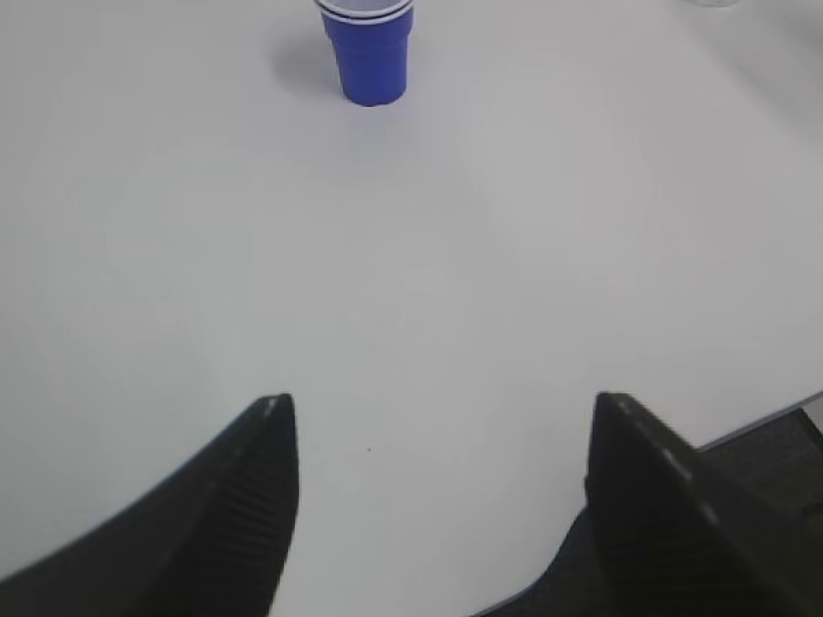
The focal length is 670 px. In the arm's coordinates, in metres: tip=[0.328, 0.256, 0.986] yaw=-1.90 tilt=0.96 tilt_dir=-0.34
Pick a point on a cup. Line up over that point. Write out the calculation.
Cup: pixel (365, 30)
Going straight down, the gripper lands at: (423, 616)
Gap right in the picture ≈ -0.045 m
Gap up in the picture ≈ 0.333 m
Picture right, in the arm's axes = (cos(yaw), sin(yaw)) = (cos(-1.90), sin(-1.90)) = (-0.323, -0.946)
Picture up, in the arm's axes = (-sin(yaw), cos(yaw)) = (0.946, -0.323)
Move = gap right × picture right + gap up × picture up = -0.045 × (-0.323, -0.946) + 0.333 × (0.946, -0.323) = (0.330, -0.065) m
New position = tip + move = (0.328, 0.256) + (0.330, -0.065) = (0.658, 0.191) m
Length of the move = √(0.330² + (-0.065)²) = 0.336 m
Lined up already (within 0.02 m)? 0.336 ≥ 0.02, so no
